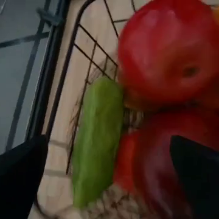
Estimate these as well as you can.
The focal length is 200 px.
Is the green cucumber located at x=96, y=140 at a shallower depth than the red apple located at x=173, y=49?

No.

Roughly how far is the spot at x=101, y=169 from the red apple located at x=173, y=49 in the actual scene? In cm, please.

The spot at x=101, y=169 and the red apple located at x=173, y=49 are 9.9 cm apart.

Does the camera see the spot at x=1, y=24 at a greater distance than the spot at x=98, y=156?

Yes.

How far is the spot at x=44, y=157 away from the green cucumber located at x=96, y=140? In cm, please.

The segment joining the spot at x=44, y=157 and the green cucumber located at x=96, y=140 has a length of 5.2 cm.

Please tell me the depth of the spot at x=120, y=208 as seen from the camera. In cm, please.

The spot at x=120, y=208 is at a depth of 24.6 cm.

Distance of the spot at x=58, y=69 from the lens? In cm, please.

From the viewpoint of this photo, the spot at x=58, y=69 is 37.6 cm away.

